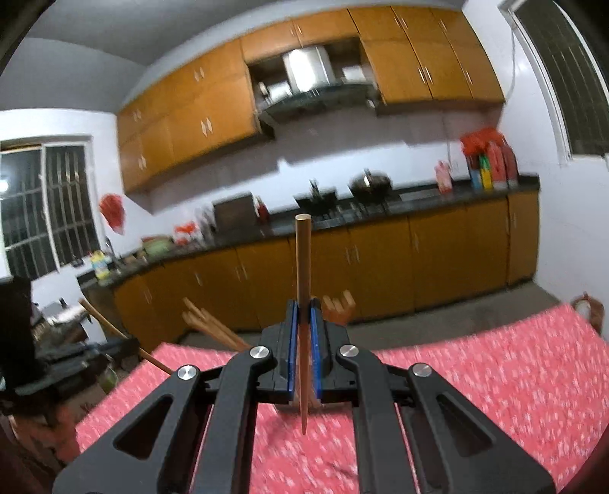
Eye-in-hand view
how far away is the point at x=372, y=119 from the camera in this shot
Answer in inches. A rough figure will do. Approx. 66 inches
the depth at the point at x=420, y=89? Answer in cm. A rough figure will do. Approx. 122 centimeters
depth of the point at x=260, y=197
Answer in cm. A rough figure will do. Approx. 200 centimeters
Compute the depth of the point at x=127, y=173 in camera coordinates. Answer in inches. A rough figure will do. Approx. 71 inches
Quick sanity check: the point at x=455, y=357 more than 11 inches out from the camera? Yes
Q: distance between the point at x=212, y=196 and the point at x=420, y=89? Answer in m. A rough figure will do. Approx. 1.99 meters
